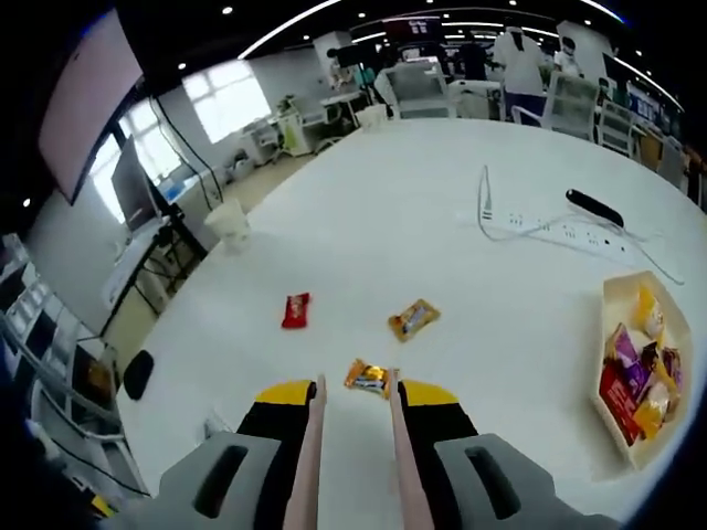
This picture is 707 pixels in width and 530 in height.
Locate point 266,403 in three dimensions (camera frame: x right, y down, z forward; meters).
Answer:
(-0.035, 0.051, 0.076)

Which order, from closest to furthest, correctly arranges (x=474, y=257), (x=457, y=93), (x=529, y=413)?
1. (x=529, y=413)
2. (x=474, y=257)
3. (x=457, y=93)

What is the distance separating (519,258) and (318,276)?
241mm

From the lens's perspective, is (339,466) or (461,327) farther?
(461,327)

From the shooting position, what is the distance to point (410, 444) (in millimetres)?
63

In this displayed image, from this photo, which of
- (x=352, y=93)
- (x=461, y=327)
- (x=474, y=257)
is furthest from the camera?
(x=352, y=93)

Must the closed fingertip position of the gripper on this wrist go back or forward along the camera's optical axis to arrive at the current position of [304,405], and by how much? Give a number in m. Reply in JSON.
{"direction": "back", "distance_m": 0.050}

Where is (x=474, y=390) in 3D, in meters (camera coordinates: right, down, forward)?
(0.093, 0.093, 0.153)

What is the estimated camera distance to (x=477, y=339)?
0.180 meters

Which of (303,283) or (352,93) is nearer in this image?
(303,283)

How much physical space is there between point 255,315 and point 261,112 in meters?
5.420

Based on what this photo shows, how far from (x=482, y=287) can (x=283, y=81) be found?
240.01 inches

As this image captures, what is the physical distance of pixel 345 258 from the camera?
29.6 centimetres

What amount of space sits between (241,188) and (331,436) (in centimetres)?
409.2

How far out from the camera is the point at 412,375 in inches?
7.01

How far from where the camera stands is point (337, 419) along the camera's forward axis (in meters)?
0.169

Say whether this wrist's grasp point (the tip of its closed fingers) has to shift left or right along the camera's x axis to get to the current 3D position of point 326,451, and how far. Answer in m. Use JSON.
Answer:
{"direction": "left", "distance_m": 0.036}

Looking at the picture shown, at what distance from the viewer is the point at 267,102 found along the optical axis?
3892 mm

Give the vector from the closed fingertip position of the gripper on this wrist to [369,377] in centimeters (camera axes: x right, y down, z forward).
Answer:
(-0.1, 3.0, 5.3)

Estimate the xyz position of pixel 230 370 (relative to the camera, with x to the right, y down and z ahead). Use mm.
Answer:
(-147, 113, 228)

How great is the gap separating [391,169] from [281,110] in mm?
3839

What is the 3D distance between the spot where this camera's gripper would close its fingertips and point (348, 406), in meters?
0.075

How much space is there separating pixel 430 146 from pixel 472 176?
0.619ft

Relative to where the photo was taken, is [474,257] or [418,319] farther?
[474,257]

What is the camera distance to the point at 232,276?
348mm

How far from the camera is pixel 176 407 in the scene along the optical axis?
204mm

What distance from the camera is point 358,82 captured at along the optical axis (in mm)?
2706
